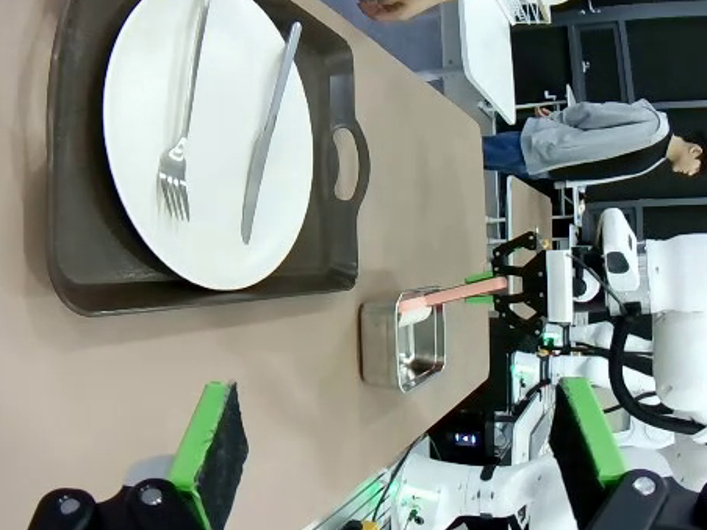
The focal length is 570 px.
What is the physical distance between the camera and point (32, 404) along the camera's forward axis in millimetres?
307

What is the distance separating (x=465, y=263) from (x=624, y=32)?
386.3 cm

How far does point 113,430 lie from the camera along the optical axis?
1.198 feet

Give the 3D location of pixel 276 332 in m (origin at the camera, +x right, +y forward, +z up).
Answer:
(-0.075, 0.547, -0.065)

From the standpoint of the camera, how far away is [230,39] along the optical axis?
45.1 cm

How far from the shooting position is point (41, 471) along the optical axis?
0.308 metres

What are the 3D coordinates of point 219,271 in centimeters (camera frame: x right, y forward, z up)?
(-10.6, 44.3, -0.5)

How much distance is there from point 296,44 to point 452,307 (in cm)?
64.8

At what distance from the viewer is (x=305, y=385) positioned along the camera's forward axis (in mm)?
591

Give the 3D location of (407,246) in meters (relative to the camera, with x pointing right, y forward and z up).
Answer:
(0.080, 0.847, 0.028)

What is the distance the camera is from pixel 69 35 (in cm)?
32.5

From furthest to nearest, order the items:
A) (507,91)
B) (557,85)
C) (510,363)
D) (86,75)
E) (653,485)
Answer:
(557,85)
(510,363)
(507,91)
(86,75)
(653,485)

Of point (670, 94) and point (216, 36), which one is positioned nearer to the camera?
point (216, 36)

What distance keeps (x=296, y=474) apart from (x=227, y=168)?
1.046 feet

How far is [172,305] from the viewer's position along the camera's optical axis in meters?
0.387

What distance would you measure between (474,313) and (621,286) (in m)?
0.602

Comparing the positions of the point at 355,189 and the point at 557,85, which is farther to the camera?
the point at 557,85

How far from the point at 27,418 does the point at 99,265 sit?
0.115 metres

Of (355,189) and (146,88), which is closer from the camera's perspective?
(146,88)

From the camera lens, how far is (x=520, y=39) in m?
4.337

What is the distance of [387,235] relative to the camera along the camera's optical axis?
785mm

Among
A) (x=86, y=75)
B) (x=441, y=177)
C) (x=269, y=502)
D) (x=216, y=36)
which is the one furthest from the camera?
(x=441, y=177)

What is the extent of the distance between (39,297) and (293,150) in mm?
290
